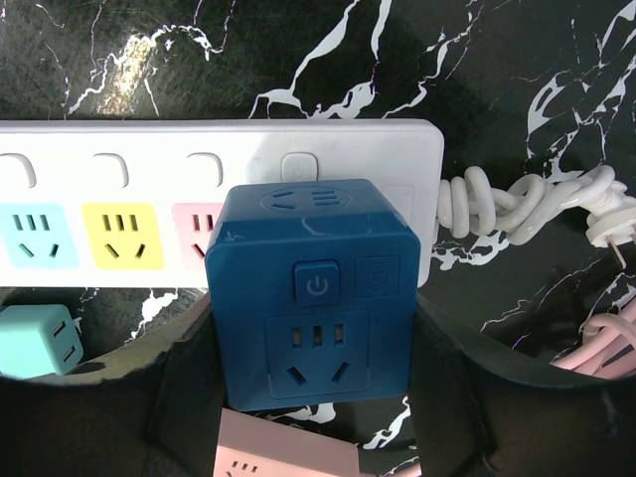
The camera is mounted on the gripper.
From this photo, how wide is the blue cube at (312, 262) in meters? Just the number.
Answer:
0.058
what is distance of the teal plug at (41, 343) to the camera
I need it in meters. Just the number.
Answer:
0.212
